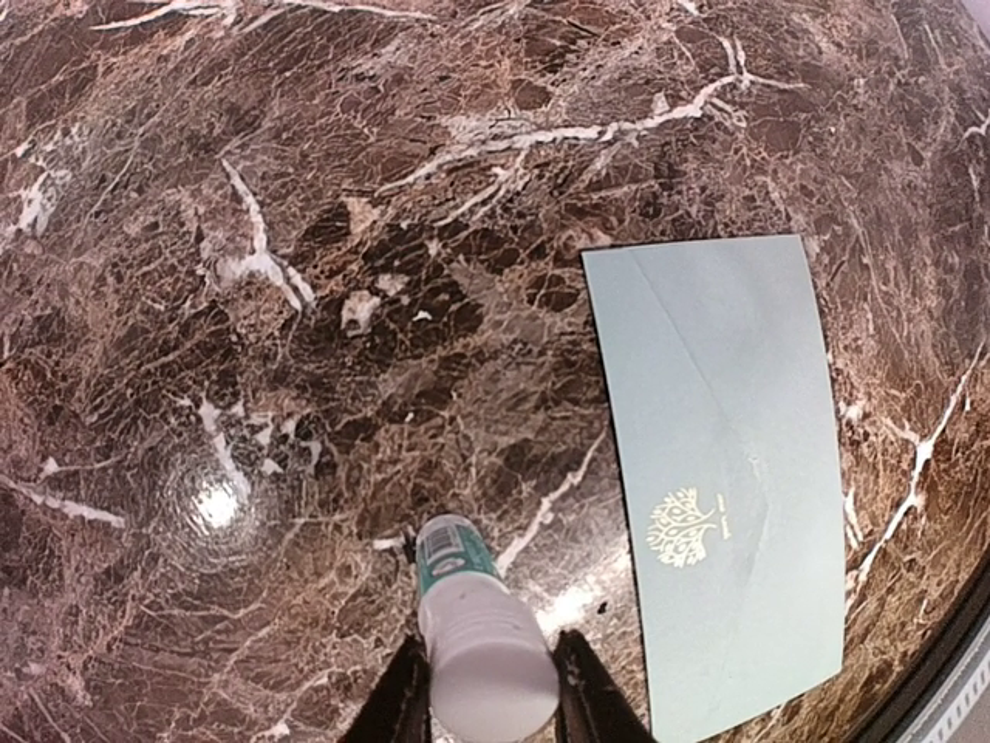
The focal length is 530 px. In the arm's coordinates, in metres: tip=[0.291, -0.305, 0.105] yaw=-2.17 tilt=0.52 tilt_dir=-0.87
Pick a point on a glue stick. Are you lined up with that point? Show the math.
Glue stick: pixel (471, 621)
Spot straight below the gripper: (494, 655)
Offset right in the image ≈ -0.005 m
Offset up in the image ≈ 0.009 m
Image right, in the arm's axes = (cos(yaw), sin(yaw)) = (cos(-2.17), sin(-2.17)) = (-0.564, -0.826)
Image up, in the arm's axes = (-sin(yaw), cos(yaw)) = (0.826, -0.564)
Move = offset right × image right + offset up × image up = -0.005 × (-0.564, -0.826) + 0.009 × (0.826, -0.564) = (0.010, -0.001) m
Target = tip + move = (0.291, -0.305) + (0.010, -0.001) = (0.301, -0.306) m
Length of the move = √(0.010² + (-0.001)²) = 0.010 m
Lined up (within 0.02 m)? 0.010 < 0.02, so yes
